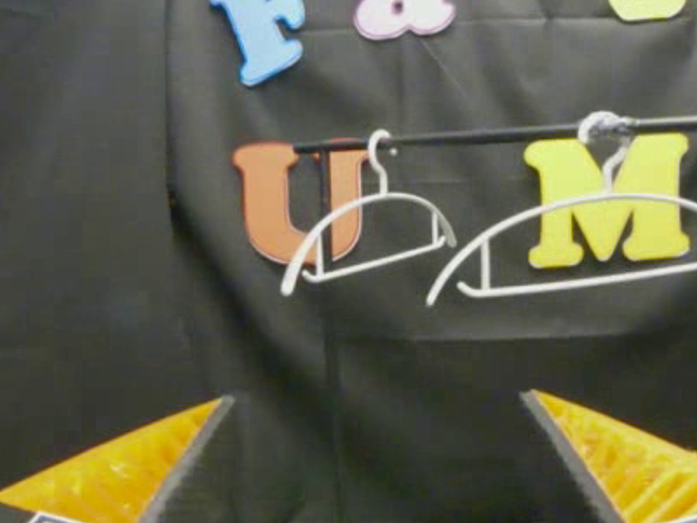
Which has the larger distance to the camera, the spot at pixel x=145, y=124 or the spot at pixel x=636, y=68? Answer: the spot at pixel x=145, y=124
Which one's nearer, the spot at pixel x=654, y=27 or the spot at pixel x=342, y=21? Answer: the spot at pixel x=654, y=27
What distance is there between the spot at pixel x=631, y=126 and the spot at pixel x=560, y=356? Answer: 70.6 centimetres
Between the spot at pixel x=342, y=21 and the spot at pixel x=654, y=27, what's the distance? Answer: 67.1 centimetres
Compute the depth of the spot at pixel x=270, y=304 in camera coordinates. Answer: 119.9 centimetres
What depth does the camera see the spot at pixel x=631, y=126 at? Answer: 46.6 centimetres
